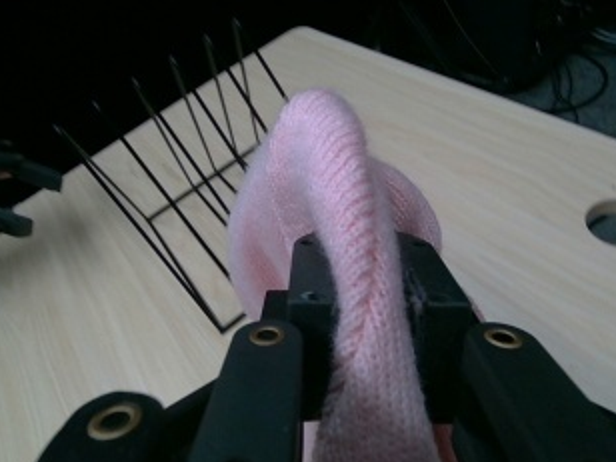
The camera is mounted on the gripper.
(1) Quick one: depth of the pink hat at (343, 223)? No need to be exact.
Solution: Around 3 in.
